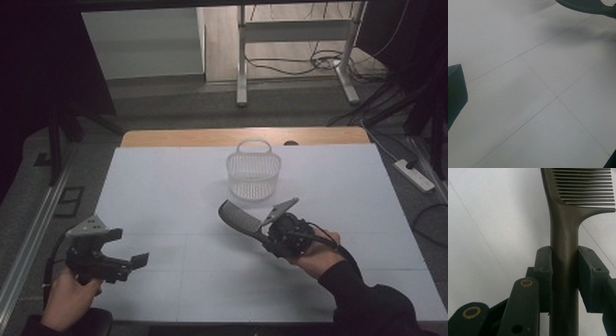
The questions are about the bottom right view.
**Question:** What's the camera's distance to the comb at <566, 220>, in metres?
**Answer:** 0.084 metres

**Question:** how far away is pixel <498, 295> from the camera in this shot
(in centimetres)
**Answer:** 14.9 centimetres

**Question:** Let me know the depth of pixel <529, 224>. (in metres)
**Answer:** 0.161 metres

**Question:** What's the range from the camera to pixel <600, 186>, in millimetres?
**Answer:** 85 millimetres

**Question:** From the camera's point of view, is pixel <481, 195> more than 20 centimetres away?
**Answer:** no

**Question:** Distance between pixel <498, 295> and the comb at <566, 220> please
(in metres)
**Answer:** 0.102 metres

